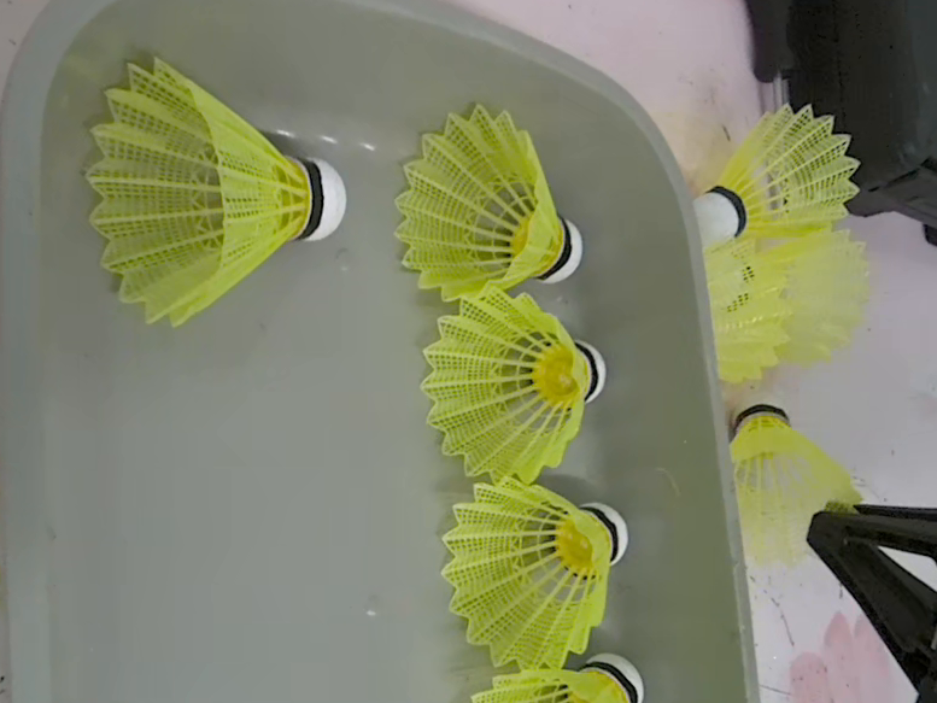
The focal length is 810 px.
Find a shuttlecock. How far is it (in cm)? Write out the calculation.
Pixel: (203, 195)
Endpoints: (132, 301), (245, 122)
Apparent size = sqrt((245 - 132)^2 + (301 - 122)^2) = 212 px
Physical size: about 6.1 cm
Depth = focal length * physical size / apparent size = 810 * 6.1 / 212 = 23.3 cm
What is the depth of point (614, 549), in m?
0.32
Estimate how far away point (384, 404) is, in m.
0.30
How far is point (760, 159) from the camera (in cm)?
40.3
